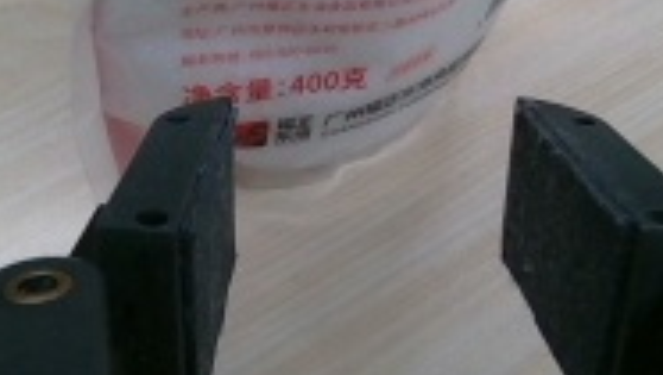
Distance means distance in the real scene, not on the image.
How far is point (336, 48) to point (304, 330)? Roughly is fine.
0.06 meters.
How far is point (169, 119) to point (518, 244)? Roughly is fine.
0.05 meters.
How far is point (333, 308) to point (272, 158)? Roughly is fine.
0.04 meters.
